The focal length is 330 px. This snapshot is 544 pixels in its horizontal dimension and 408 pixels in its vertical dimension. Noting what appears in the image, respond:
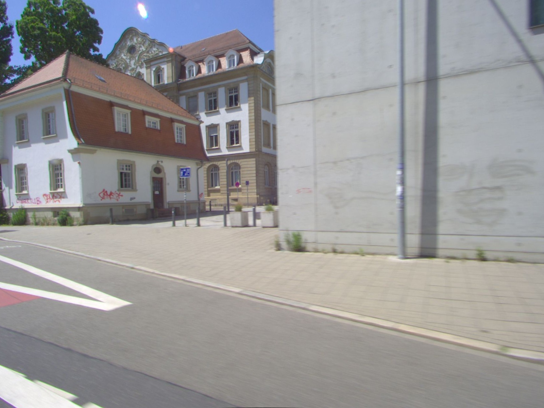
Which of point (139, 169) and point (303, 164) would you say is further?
point (139, 169)

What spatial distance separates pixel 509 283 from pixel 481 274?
60cm

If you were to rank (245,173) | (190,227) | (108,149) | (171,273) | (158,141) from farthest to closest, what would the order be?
(245,173), (158,141), (108,149), (190,227), (171,273)

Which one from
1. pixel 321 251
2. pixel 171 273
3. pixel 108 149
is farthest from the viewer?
pixel 108 149

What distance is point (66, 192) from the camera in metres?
19.6

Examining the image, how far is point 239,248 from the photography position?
9877mm

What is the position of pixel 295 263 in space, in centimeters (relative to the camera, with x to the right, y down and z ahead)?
(53, 132, 772)

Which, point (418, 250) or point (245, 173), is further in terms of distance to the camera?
point (245, 173)

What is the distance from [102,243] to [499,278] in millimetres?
11895

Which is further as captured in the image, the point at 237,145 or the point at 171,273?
the point at 237,145

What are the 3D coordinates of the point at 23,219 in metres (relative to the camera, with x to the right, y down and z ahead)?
(-16.27, 0.96, 21.22)

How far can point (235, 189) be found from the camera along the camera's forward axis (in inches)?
1551

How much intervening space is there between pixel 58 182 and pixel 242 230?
13.9m

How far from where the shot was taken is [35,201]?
21.1 m

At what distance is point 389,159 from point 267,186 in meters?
33.3

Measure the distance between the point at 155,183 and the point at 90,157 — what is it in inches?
216

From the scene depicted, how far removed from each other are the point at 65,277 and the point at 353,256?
650 centimetres

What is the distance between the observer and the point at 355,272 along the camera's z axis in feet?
22.4

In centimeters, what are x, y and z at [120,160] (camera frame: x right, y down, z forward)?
(-977, -271, 2122)

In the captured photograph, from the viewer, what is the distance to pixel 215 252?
9.49 m

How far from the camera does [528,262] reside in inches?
267

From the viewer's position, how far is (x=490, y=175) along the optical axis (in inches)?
277

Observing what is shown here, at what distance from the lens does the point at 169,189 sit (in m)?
25.2
